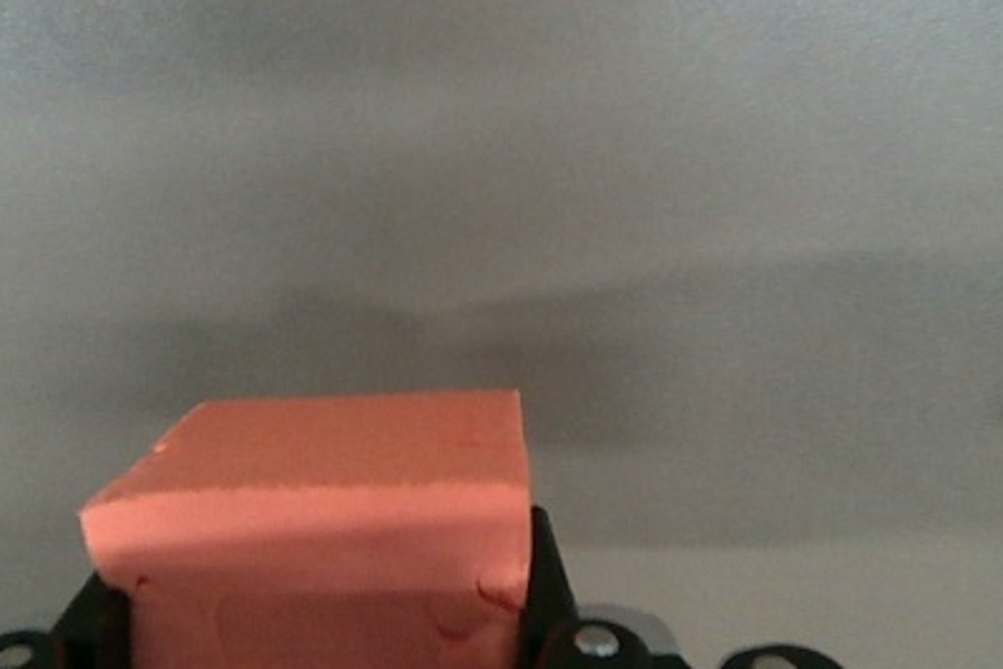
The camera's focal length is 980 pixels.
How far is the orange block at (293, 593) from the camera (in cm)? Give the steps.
Physical span ≈ 5.2 cm
Opposite edges: (134, 593), (524, 593)
Span in pixels = 524 - 134 = 390 px
Depth = focal length · physical span / span in pixels = 980 · 5.2 / 390 = 13.1 cm
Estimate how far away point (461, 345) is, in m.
0.232
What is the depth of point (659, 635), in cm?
24.0
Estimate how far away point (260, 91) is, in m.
0.226
